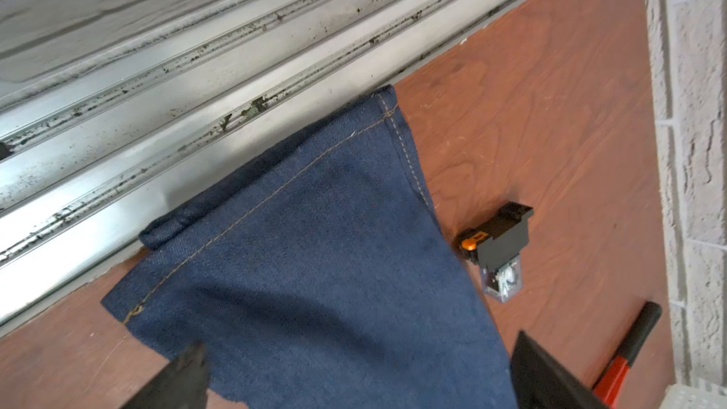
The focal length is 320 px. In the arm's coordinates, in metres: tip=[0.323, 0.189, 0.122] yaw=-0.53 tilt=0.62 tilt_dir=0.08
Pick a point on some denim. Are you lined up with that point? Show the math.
Denim: pixel (303, 268)
Going straight down, the gripper lands at: (265, 244)
Offset right in the picture ≈ 0.022 m
Offset up in the picture ≈ -0.017 m
Picture right, in the arm's axes = (cos(yaw), sin(yaw)) = (cos(-0.53), sin(-0.53)) = (0.863, -0.506)
Picture up, in the arm's axes = (-sin(yaw), cos(yaw)) = (0.506, 0.863)
Move = offset right · picture right + offset up · picture up = 0.022 · (0.863, -0.506) + (-0.017) · (0.506, 0.863) = (0.010, -0.026) m
New position = tip + move = (0.323, 0.189) + (0.010, -0.026) = (0.333, 0.163) m
Distance to move = √(0.010² + (-0.026)²) = 0.028 m
Lined up (within 0.02 m)? 0.028 ≥ 0.02, so no
